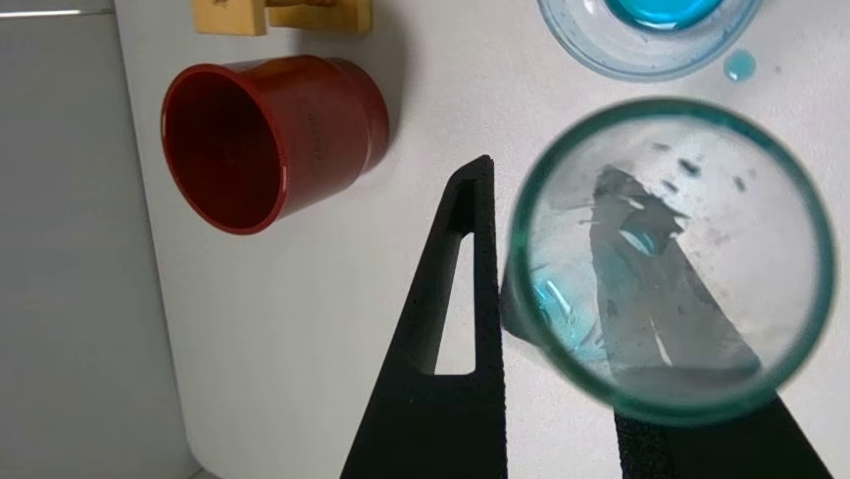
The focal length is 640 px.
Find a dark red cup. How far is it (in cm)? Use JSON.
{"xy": [272, 122], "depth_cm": 27.4}
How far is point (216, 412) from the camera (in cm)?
52.7
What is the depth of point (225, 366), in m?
0.501
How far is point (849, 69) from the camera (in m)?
0.249
